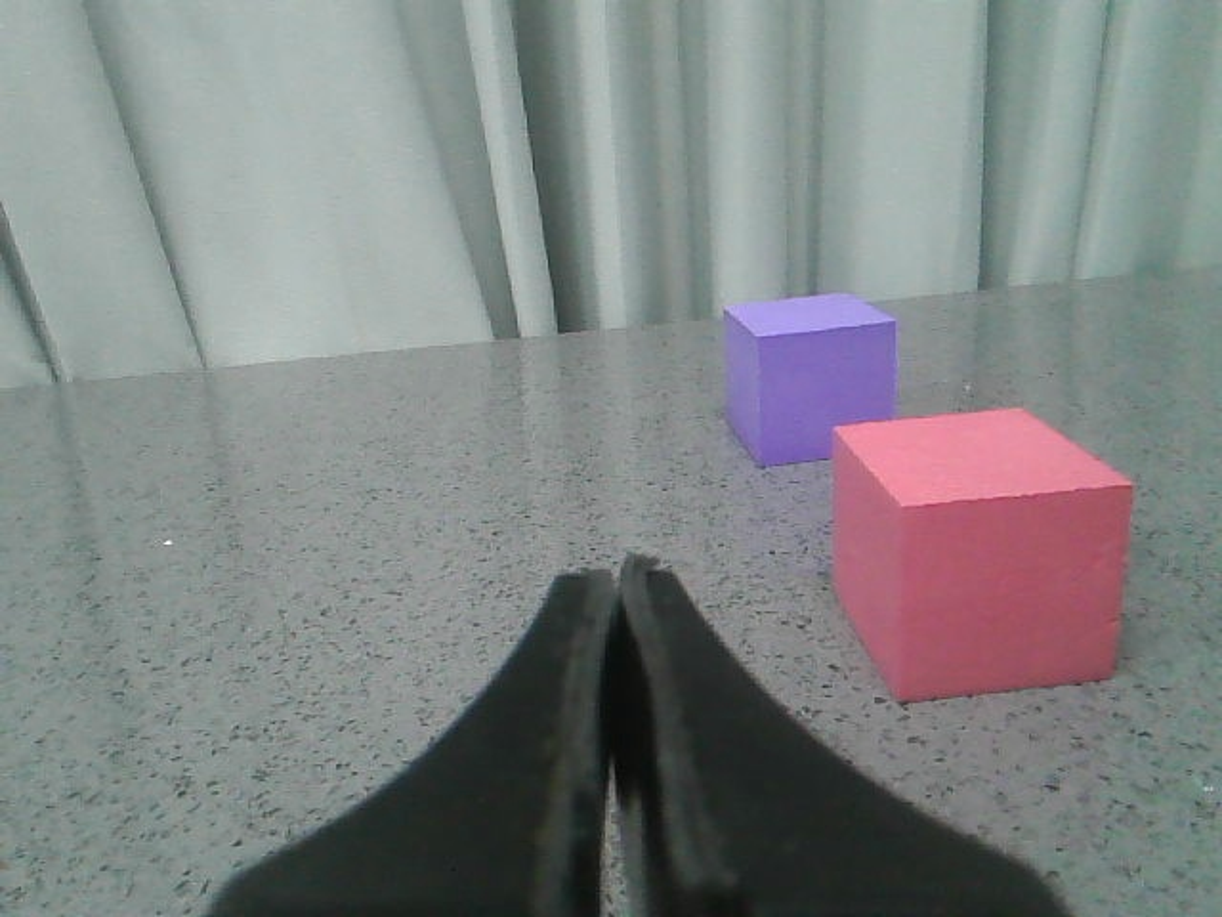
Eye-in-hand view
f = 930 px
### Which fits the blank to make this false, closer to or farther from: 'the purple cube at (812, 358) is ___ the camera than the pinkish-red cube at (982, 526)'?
closer to

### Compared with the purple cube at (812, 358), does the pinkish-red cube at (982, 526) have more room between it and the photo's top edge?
yes

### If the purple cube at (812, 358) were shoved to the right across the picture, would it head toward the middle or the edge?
the edge

